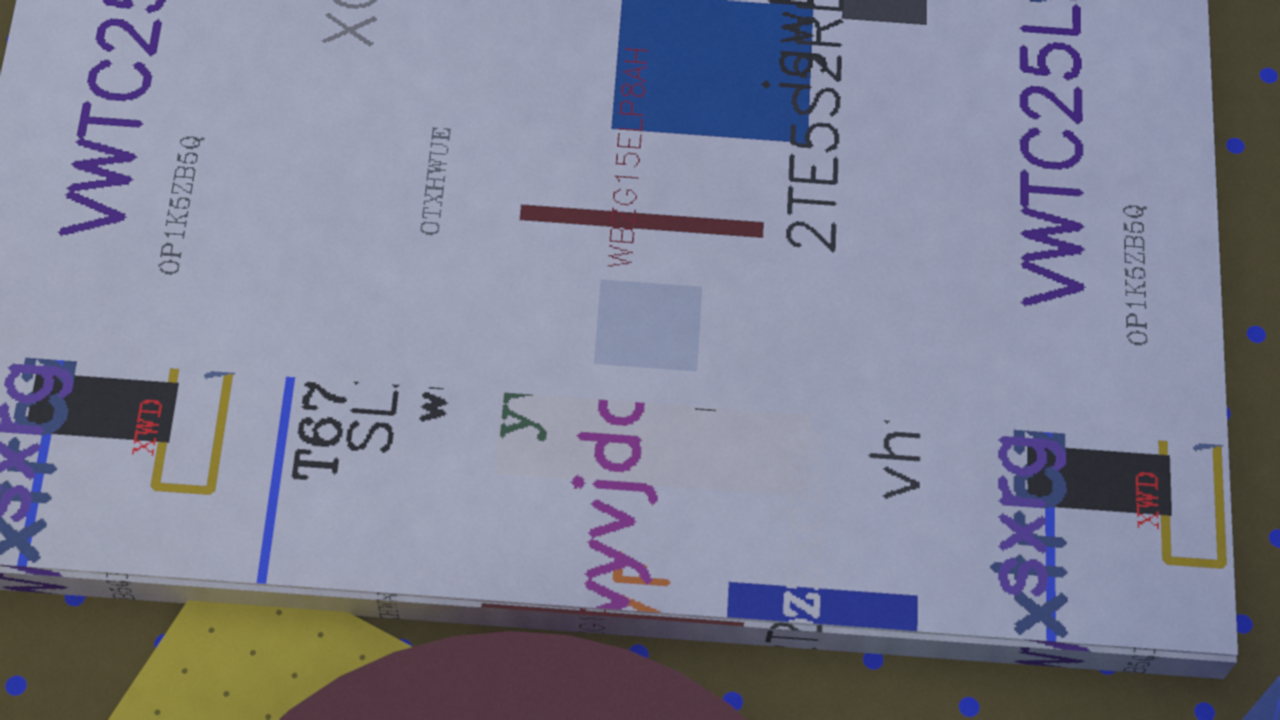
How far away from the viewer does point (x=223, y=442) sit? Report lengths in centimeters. 41.2 cm
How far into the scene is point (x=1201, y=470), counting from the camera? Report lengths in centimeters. 41.6 cm
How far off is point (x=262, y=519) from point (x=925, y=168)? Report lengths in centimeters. 13.5 cm
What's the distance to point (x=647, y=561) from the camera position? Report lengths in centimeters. 40.5 cm
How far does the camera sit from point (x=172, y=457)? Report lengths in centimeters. 41.1 cm
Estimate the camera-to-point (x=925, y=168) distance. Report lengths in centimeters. 44.1 cm
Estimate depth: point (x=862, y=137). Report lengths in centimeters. 44.3 cm
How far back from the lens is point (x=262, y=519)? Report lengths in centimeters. 40.6 cm
